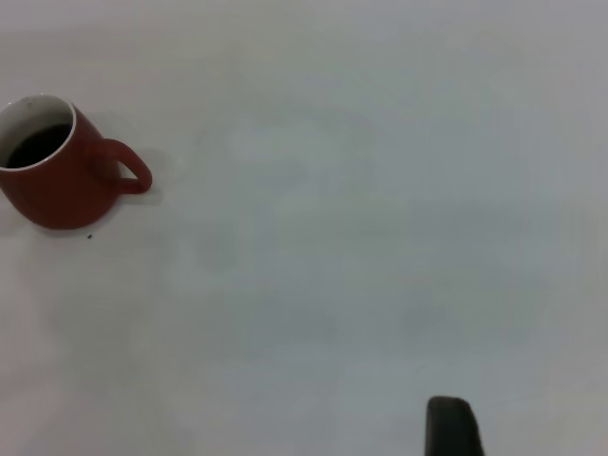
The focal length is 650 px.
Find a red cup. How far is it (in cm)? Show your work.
Position in the image: (59, 181)
Edge pixels: (24, 216), (93, 126)
Apparent size = √((93 − 24)² + (216 − 126)²) = 113 px
Physical size ≈ 10.0 cm
Distance = focal length × physical size / apparent size = 650 × 10.0 / 113 = 57.5 cm
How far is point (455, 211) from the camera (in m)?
0.576
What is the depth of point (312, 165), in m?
0.611
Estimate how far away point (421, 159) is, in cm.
60.8
